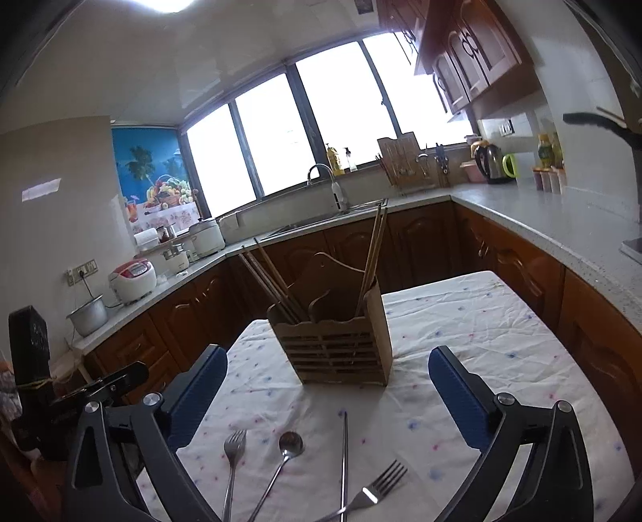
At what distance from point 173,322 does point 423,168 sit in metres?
1.727

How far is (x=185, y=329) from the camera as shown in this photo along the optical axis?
3.811 feet

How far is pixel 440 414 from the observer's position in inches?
9.22

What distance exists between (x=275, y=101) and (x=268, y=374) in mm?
2202

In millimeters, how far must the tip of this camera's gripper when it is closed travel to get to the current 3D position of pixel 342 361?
211

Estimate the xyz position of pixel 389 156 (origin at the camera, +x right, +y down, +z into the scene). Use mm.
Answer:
(416, -784, 1456)

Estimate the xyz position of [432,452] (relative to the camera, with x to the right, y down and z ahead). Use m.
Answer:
(0.112, 0.186, 0.193)

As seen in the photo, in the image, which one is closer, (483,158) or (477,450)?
(477,450)

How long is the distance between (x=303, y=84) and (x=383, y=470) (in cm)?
234.6

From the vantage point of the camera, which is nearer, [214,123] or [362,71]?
[362,71]

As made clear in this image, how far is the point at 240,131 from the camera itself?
1.918 metres

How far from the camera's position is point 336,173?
5.634 feet

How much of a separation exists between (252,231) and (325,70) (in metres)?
1.586

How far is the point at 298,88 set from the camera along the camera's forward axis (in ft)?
5.444

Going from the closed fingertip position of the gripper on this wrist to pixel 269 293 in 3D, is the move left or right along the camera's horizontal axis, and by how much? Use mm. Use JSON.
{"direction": "left", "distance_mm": 85}

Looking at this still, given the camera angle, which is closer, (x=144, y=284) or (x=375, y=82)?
(x=144, y=284)

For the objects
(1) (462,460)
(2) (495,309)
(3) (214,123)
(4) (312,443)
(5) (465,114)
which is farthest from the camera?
(3) (214,123)

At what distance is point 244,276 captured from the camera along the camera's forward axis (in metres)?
1.591

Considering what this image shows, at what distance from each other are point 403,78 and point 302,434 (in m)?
2.235

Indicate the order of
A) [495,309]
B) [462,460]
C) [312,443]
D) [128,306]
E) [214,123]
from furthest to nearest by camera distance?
[214,123]
[128,306]
[495,309]
[312,443]
[462,460]

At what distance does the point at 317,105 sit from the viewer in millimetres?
1708

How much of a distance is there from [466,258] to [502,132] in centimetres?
97.1

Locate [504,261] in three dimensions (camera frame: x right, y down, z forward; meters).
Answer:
(0.525, -0.042, 0.592)

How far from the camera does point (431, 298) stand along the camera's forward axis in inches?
18.74

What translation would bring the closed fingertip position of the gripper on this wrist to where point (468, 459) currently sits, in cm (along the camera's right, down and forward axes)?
(14.2, 14.8, 3.6)

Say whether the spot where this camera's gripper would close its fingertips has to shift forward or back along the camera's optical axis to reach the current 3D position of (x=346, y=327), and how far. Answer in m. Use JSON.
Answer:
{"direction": "forward", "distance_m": 0.167}

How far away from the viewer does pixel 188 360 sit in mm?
1125
